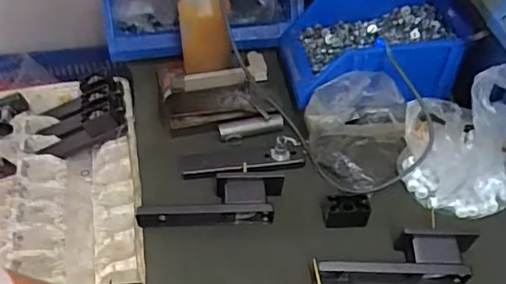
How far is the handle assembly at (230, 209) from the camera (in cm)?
64.9
